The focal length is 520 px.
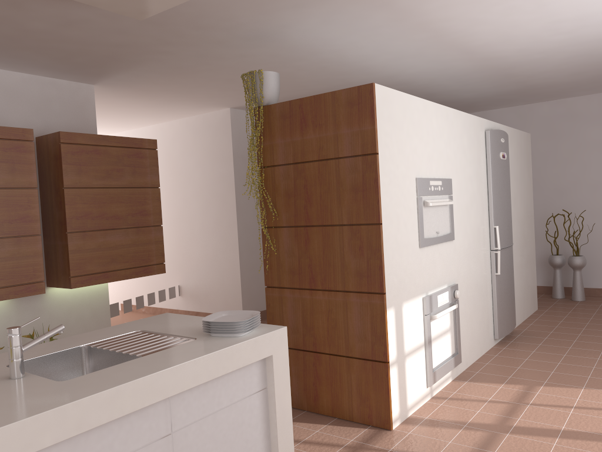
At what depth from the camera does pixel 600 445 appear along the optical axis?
2.71 meters

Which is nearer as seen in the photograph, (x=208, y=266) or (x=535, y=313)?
(x=535, y=313)

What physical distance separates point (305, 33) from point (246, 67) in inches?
35.5

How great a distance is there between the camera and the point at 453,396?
11.4ft

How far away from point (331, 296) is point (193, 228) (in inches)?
142

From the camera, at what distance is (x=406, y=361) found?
320 cm

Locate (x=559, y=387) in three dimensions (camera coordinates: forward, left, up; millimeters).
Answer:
(3538, -1754, -1095)

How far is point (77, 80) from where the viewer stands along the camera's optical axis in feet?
14.4

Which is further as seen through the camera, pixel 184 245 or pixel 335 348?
pixel 184 245

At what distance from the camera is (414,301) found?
3.31 meters

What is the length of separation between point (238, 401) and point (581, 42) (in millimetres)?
3877

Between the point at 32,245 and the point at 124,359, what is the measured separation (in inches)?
84.7

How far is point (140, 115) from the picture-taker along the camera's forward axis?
240 inches

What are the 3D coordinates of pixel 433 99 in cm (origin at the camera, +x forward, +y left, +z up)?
(617, -157, 149)

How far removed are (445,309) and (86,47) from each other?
3095 millimetres

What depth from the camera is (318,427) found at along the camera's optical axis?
123 inches

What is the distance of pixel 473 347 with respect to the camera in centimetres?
418

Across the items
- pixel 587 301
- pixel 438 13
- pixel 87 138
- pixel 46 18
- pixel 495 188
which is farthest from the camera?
pixel 587 301

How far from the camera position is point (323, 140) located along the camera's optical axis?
317cm

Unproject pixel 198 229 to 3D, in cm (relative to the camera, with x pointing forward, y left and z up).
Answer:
(639, 126, -5)

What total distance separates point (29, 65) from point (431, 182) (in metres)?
3.08

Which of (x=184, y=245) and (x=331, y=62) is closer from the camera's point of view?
(x=331, y=62)

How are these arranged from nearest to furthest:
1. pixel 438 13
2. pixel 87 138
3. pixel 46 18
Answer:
pixel 46 18, pixel 438 13, pixel 87 138
